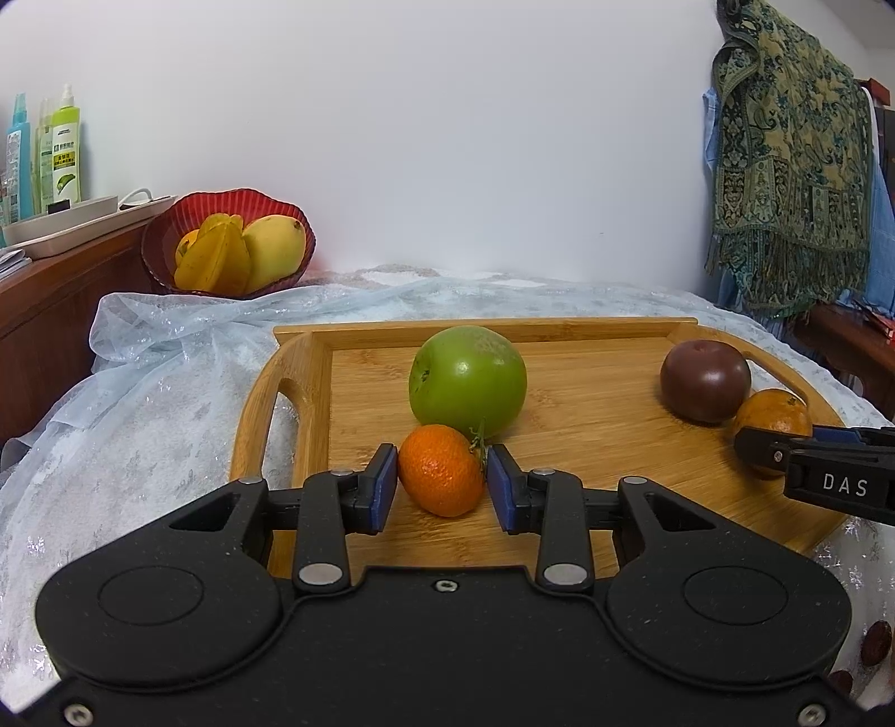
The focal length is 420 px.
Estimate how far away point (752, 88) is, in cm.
50.6
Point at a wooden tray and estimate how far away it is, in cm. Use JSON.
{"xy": [594, 420], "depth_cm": 24.1}
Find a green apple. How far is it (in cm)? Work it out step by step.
Position in the image: (467, 382)
Opposite edges: (412, 362), (524, 398)
Size in pixels = √((524 - 412)² + (398 - 362)²) = 118 px
True size ≈ 5.7 cm
Depth = focal length · true size / size in pixels = 420 · 5.7 / 118 = 20.3 cm
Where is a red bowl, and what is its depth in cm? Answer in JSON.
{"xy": [188, 213], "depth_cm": 45.7}
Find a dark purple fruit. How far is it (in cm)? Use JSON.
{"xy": [706, 377], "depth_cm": 22.3}
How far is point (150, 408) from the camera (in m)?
0.232
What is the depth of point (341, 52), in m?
0.482
